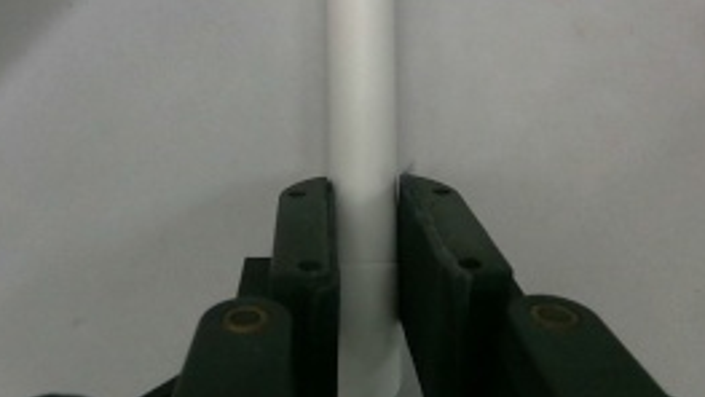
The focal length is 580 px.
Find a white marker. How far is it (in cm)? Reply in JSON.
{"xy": [357, 65], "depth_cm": 9.2}
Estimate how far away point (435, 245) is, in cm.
7.5
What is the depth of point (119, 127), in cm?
11.5
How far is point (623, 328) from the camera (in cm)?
11.2
